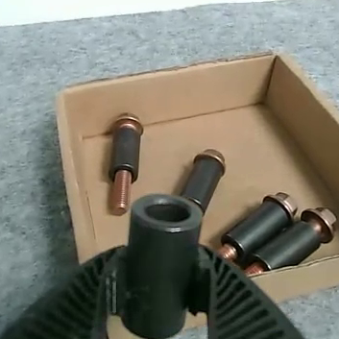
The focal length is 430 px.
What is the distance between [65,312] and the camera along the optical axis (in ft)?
0.31

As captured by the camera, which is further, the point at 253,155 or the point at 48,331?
the point at 253,155

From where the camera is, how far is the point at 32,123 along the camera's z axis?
12.16 inches

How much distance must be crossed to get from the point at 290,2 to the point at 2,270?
369 mm

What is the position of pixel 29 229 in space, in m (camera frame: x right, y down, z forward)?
(-0.078, 0.033, 0.243)

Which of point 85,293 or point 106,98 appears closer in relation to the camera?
point 85,293

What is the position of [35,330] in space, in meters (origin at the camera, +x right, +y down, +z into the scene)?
(-0.027, 0.032, 0.088)

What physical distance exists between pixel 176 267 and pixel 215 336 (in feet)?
0.08

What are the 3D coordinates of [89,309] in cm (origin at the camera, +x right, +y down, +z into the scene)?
(-1.8, 3.1, 9.7)

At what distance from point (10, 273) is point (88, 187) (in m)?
0.07

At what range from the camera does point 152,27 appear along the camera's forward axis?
0.41 metres

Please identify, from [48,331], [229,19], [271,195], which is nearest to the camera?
[48,331]

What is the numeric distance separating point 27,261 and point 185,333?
0.298 feet

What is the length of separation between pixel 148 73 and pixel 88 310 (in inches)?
8.07

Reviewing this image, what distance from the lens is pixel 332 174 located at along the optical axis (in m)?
0.25

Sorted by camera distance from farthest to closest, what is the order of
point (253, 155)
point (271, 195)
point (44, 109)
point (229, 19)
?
point (229, 19) → point (44, 109) → point (253, 155) → point (271, 195)

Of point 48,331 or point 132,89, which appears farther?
point 132,89

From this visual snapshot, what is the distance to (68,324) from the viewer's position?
0.09m

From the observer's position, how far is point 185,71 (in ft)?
0.93

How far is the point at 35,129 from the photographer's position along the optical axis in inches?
11.98

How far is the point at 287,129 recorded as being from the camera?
0.959 feet

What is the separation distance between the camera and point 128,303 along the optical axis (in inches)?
4.67

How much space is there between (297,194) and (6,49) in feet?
0.91
